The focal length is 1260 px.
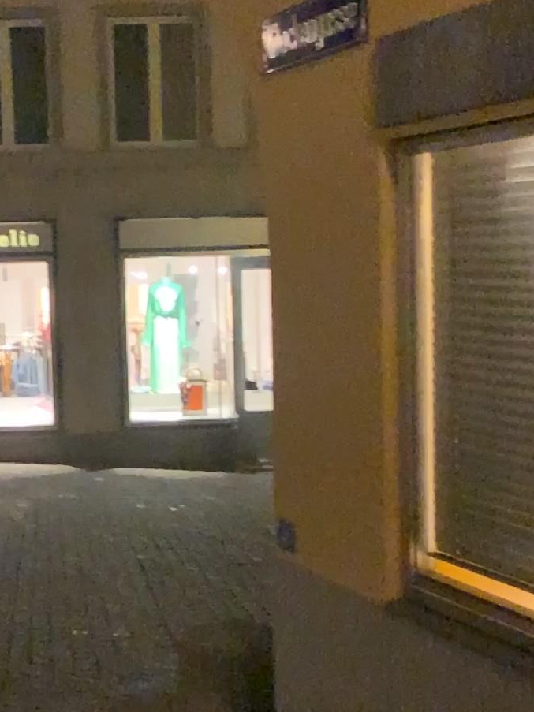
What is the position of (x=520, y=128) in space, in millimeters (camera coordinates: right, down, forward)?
(688, -618, 3486)

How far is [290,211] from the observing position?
4.76 meters

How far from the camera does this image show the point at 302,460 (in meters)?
4.82

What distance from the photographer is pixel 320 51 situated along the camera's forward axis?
4522 millimetres

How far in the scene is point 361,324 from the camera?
4.27 metres

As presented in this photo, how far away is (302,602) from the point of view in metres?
4.82

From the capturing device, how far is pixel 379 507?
4.25 m

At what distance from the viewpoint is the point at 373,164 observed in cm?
416

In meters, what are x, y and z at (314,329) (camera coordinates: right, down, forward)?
(0.17, -0.10, 4.71)

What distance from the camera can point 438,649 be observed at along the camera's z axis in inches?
156

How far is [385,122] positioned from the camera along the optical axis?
13.6ft
